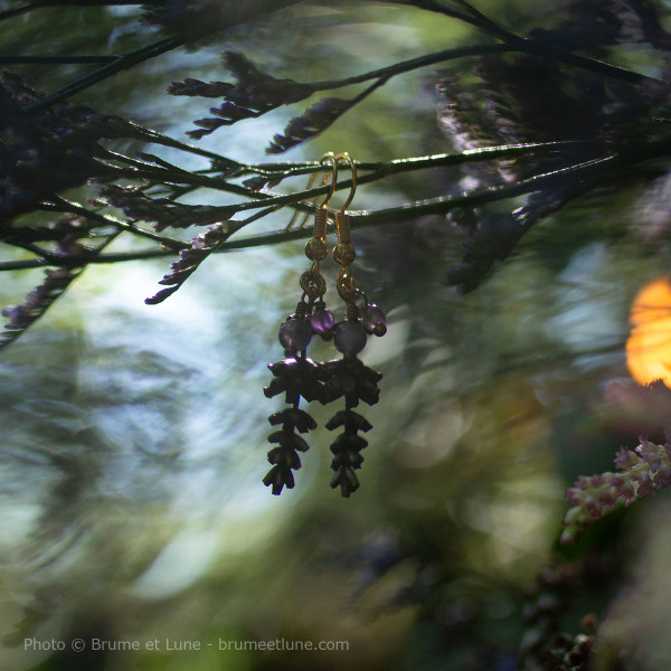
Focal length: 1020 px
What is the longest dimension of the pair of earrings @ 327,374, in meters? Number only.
0.053
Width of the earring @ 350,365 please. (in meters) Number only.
0.009
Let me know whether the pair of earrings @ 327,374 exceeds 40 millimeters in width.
no
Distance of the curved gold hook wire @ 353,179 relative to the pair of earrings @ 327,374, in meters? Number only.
0.031
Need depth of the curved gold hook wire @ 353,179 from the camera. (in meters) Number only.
0.162
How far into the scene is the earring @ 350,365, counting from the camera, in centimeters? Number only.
15.8
